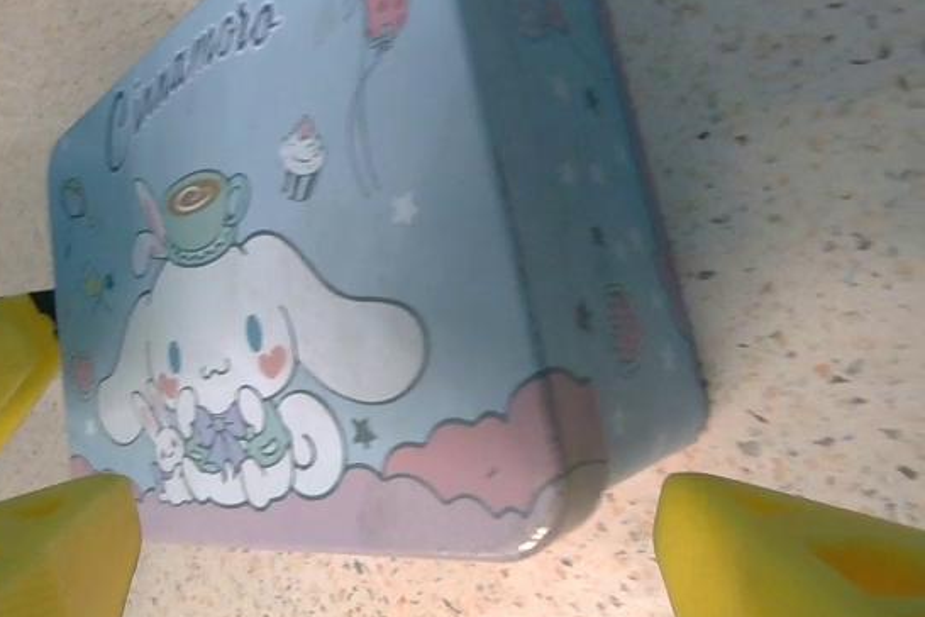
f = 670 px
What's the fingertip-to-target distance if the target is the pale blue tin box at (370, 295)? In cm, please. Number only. 3.9
